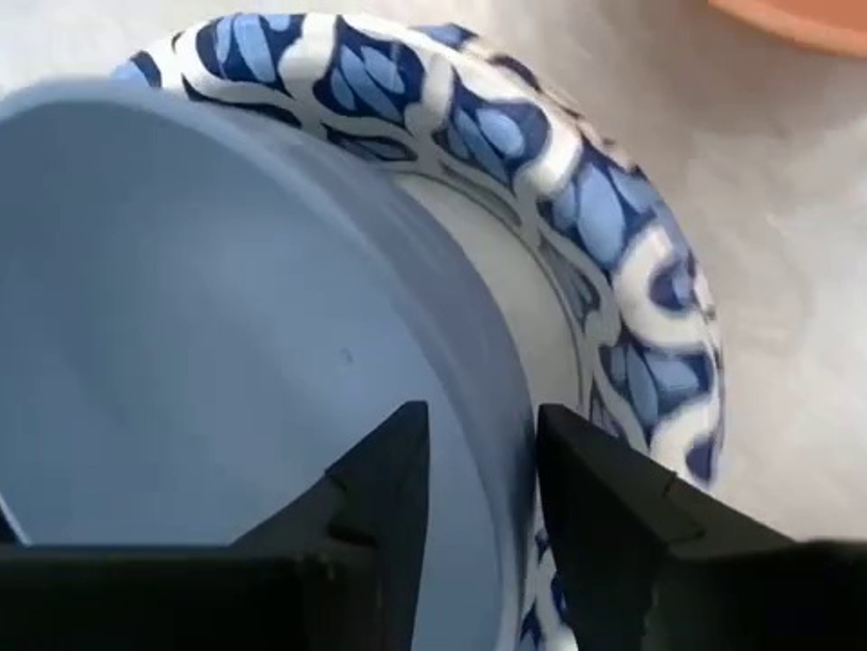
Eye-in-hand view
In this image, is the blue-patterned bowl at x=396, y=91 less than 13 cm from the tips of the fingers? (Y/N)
Y

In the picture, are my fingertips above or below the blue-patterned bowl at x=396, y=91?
below

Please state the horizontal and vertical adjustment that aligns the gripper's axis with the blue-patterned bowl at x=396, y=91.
left: 1.6 cm / up: 5.9 cm

